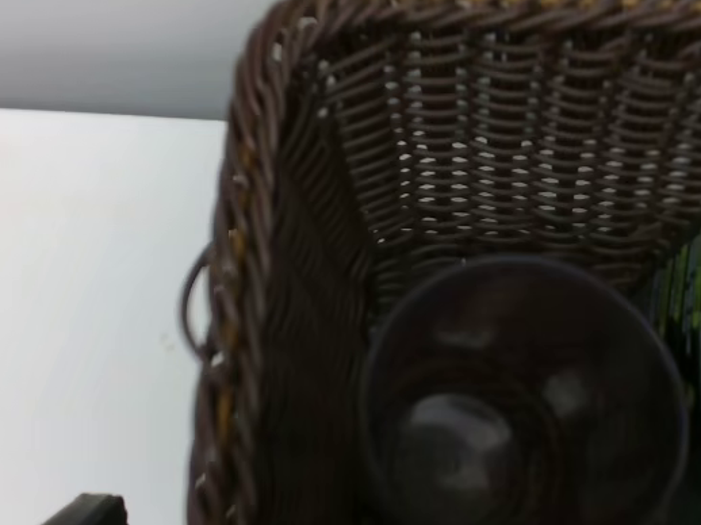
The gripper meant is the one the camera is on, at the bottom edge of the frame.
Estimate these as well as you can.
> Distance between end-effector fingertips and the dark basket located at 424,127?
~15.5 centimeters
